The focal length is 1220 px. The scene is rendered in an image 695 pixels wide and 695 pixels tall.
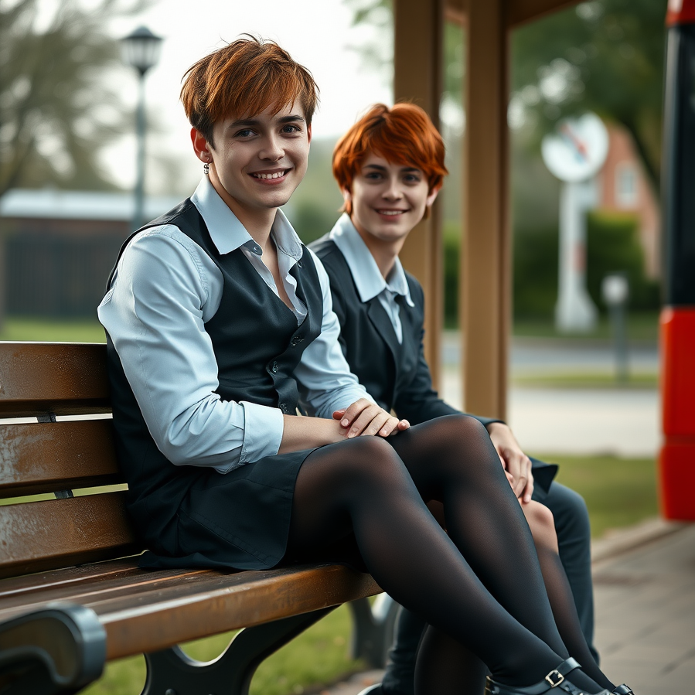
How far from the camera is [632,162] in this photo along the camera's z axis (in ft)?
192

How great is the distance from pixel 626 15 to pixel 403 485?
1665cm

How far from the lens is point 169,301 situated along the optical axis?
2.51 metres

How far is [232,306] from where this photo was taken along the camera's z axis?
267cm

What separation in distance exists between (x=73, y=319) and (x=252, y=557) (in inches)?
1172

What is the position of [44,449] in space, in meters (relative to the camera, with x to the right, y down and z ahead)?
(-0.65, 0.22, 2.62)

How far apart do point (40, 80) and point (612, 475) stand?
14.6 meters

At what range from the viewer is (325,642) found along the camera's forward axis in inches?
183

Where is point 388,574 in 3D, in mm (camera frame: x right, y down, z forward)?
(79, 440, 2369)

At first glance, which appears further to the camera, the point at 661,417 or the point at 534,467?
the point at 661,417

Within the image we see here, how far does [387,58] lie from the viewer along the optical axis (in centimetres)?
1150

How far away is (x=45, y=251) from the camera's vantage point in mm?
32658

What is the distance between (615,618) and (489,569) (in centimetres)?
278

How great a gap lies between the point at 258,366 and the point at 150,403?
1.11ft

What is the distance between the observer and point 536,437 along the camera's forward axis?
13381 millimetres

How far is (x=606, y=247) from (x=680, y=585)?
37.5 m

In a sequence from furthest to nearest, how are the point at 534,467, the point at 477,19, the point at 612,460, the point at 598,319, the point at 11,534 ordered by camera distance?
1. the point at 598,319
2. the point at 612,460
3. the point at 477,19
4. the point at 534,467
5. the point at 11,534

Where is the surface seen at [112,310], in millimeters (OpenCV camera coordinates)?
(-492, -78, 2573)

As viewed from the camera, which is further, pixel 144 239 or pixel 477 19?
pixel 477 19

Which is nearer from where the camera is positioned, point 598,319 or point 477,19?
point 477,19

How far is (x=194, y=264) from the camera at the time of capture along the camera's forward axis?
8.53ft

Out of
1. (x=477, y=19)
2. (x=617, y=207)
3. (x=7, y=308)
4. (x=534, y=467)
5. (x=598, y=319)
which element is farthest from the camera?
(x=617, y=207)

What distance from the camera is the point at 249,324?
2.69 meters
